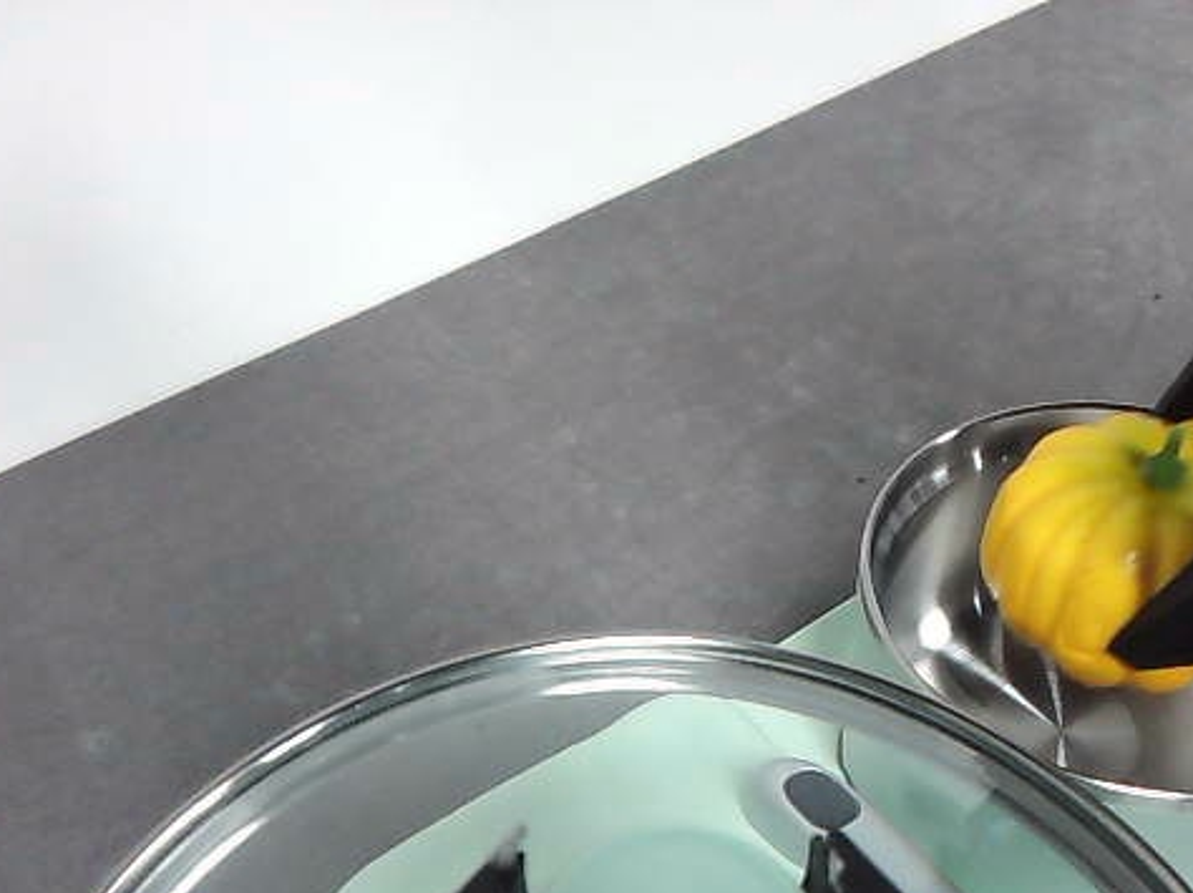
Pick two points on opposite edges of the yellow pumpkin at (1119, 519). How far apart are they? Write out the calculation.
Real size ≈ 7.9 cm
Endpoints: (1101, 686), (1132, 414)
Size in the image = √((1132 − 1101)² + (686 − 414)²) = 274 px
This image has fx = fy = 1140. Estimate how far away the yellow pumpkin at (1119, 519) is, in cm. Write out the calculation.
Depth = focal length × real size ÷ size in the image = 1140 × 7.9 ÷ 274 = 32.9 cm
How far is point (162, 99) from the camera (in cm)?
54.1
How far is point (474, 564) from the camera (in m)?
0.554
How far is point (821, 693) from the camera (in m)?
0.182
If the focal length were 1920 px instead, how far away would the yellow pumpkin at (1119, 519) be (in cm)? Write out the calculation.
Depth = focal length × real size ÷ size in the image = 1920 × 7.9 ÷ 274 = 55.4 cm
